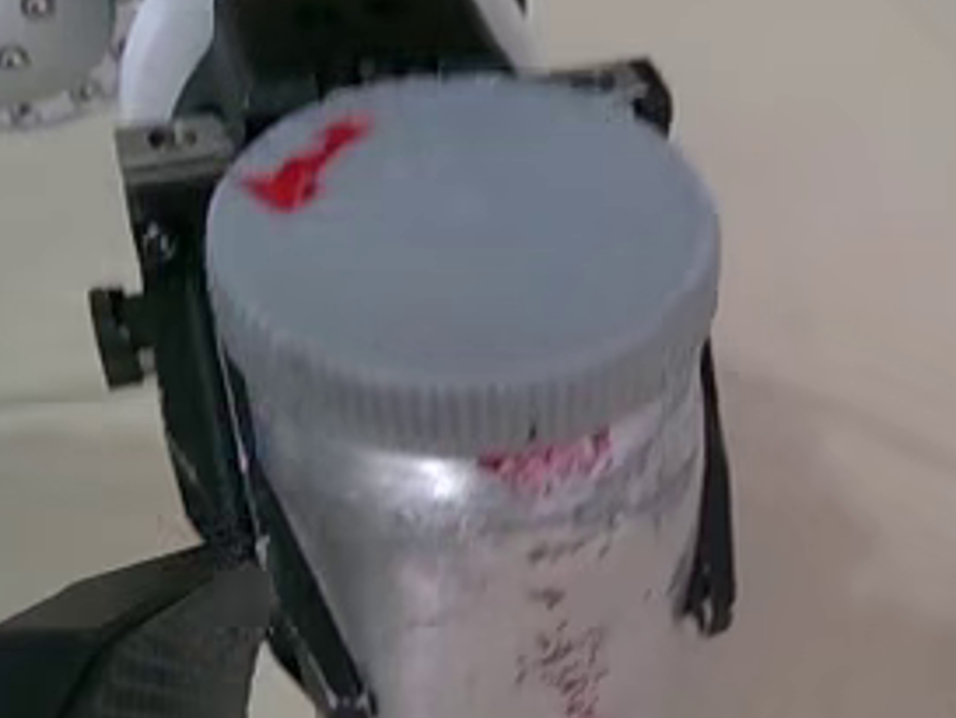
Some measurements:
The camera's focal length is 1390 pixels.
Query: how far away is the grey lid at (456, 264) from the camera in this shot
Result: 12.8 cm
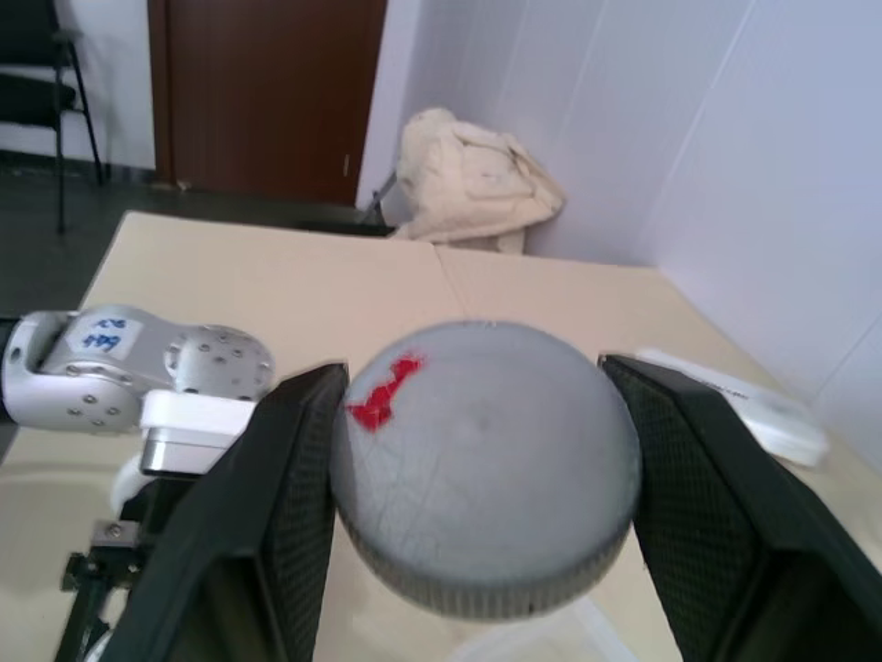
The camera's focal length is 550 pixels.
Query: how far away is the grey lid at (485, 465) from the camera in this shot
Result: 7.8 cm
